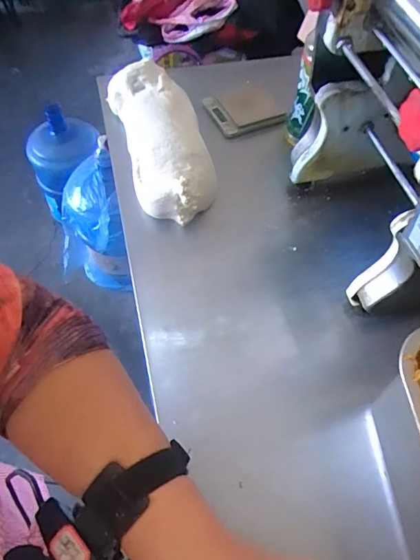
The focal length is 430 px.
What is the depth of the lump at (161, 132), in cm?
69.4
